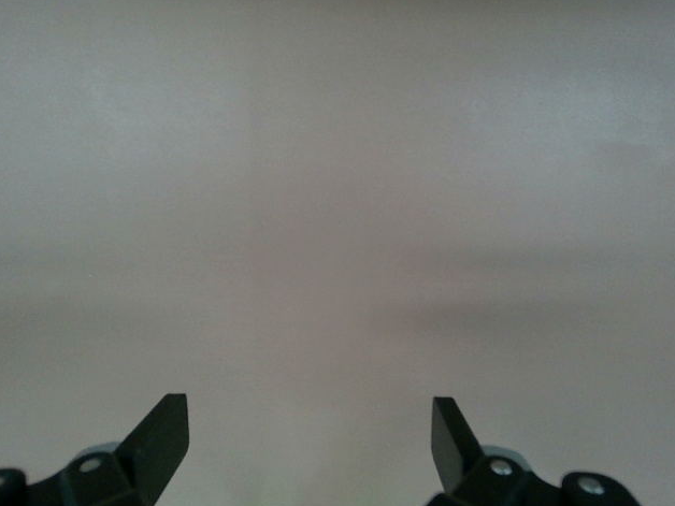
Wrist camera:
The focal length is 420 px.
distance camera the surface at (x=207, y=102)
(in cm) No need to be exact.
54 cm
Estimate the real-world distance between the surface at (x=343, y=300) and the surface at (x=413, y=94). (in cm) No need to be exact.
29 cm
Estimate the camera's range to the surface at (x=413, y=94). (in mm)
541 mm
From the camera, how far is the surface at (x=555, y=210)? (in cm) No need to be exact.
58 cm
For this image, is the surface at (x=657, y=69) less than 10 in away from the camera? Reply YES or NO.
NO
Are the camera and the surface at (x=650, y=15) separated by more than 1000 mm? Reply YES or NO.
NO
